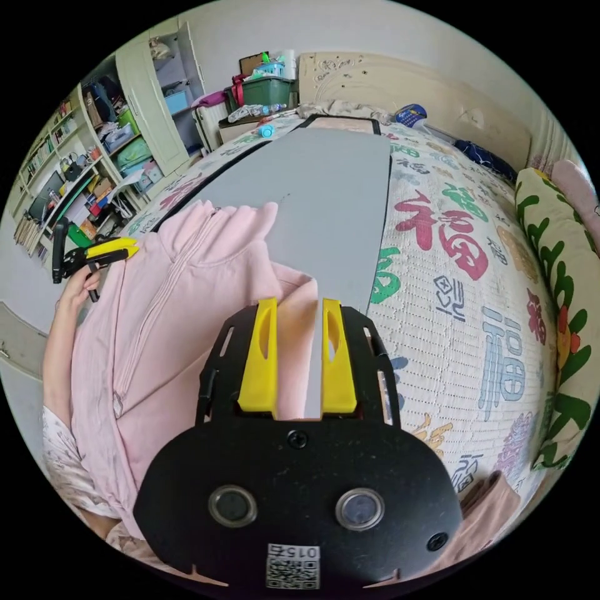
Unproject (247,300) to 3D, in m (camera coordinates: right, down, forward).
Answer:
(-0.067, -0.004, 0.229)

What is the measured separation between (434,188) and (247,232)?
0.561m

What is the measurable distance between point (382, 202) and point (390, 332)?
0.975 feet

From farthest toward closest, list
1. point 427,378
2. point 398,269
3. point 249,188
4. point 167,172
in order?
1. point 167,172
2. point 249,188
3. point 398,269
4. point 427,378

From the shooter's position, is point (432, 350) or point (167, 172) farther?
point (167, 172)

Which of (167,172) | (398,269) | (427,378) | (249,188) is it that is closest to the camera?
(427,378)

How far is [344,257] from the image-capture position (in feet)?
0.896

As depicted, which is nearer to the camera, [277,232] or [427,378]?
[427,378]

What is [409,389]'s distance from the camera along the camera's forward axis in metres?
0.187

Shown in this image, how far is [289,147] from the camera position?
21.54 inches

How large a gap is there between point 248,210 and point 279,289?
190 millimetres

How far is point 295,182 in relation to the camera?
1.285 feet

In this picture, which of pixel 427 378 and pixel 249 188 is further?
pixel 249 188

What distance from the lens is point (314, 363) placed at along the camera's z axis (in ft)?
0.677

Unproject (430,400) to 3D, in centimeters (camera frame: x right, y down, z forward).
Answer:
(17.8, 12.9, 17.6)

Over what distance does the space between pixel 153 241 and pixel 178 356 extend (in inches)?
12.44

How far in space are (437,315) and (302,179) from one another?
44.0cm

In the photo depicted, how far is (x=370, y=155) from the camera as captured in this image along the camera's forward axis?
47.1 cm

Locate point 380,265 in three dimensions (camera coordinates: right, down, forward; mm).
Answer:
(135, -63, 265)

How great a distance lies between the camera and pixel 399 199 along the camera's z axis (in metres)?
0.342

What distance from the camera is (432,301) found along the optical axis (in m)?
0.231

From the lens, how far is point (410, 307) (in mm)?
231

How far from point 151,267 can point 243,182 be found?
0.343 metres
